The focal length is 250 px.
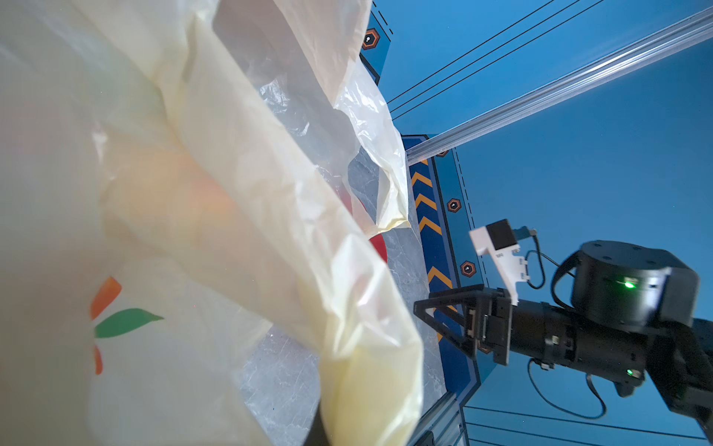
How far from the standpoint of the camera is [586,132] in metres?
0.656

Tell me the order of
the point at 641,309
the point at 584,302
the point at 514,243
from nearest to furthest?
the point at 641,309
the point at 584,302
the point at 514,243

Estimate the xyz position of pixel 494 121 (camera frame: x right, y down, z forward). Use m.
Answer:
(0.457, -0.284, 0.775)

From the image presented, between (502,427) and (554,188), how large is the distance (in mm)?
604

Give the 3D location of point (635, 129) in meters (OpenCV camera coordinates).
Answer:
(0.693, -0.202, 0.600)

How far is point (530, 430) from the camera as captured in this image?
612 mm

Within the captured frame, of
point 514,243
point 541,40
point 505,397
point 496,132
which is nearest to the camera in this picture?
point 514,243

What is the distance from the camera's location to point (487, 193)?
30.55 inches

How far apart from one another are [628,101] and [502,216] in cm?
37.3

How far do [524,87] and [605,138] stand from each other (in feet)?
0.755

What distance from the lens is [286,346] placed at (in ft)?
1.067

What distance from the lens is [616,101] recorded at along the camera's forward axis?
2.066 feet

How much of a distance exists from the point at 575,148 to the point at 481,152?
0.745 feet

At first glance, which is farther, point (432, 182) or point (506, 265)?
point (432, 182)

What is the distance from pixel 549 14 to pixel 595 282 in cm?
57.1

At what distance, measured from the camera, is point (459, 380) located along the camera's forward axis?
0.712 meters

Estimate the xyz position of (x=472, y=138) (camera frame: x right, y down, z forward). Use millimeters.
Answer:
(414, -251, 827)

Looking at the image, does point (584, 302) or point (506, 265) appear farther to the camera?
point (506, 265)

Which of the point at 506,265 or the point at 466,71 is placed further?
the point at 466,71

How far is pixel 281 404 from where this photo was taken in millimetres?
302

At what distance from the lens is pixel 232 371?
0.266 metres

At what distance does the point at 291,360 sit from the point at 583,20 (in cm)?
84.4

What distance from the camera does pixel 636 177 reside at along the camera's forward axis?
585mm
